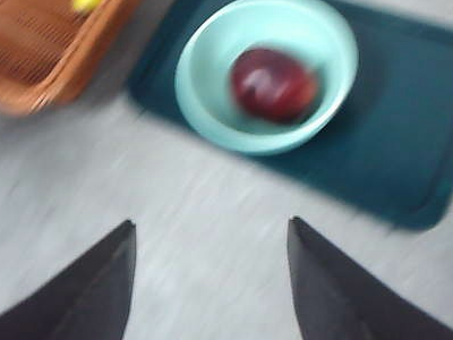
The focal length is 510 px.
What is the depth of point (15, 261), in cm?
40.7
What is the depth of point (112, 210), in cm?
40.4
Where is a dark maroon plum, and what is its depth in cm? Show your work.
Pixel: (274, 88)
Opposite edges: (231, 72), (313, 99)
Size in the image = √((313 - 231)² + (99 - 72)²) = 86 px
Real size ≈ 6.1 cm
Depth = focal length · real size / size in the image = 510 · 6.1 / 86 = 36.2 cm
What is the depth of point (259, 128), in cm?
39.0
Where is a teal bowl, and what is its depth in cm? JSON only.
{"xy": [292, 23], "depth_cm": 38.6}
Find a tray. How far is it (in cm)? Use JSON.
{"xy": [390, 154], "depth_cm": 36.4}
